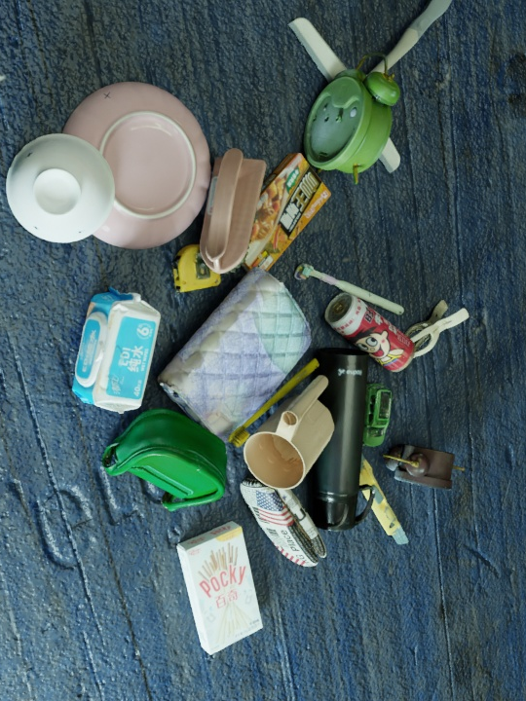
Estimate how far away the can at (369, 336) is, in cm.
122.0
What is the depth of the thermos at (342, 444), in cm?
121.6
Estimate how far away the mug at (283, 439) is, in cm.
113.0
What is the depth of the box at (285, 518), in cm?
118.4
